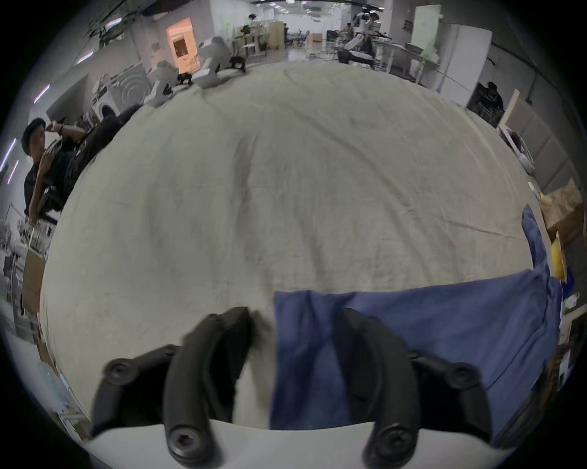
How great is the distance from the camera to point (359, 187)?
160mm

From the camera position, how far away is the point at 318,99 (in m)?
0.26

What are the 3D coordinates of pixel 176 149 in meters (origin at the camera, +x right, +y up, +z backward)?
(-0.179, 0.132, -0.206)

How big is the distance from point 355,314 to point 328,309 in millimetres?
26

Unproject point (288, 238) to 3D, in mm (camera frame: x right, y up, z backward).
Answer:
(-4, -3, -138)

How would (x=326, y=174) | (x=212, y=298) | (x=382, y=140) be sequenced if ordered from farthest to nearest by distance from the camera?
(x=382, y=140) → (x=326, y=174) → (x=212, y=298)

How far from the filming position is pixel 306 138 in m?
0.20

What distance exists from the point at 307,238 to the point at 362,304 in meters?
0.07

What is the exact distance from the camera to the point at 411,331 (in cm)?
10.9

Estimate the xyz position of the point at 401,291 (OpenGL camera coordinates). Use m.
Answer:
(0.086, -0.045, -0.117)

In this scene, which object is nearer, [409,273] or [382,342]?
[382,342]

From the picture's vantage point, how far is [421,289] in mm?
117

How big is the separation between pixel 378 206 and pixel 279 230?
94 millimetres

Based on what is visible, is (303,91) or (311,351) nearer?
(311,351)

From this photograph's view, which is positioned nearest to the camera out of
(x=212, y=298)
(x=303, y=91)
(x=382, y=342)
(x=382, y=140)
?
(x=382, y=342)

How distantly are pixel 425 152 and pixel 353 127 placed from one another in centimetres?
11.9

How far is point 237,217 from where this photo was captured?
0.486 ft

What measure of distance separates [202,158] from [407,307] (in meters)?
0.27

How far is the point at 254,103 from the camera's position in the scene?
260 millimetres

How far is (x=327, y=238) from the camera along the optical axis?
137mm

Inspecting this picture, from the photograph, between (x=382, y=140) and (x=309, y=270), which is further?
(x=382, y=140)

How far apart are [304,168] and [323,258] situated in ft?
0.32

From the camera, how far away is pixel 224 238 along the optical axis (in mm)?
140
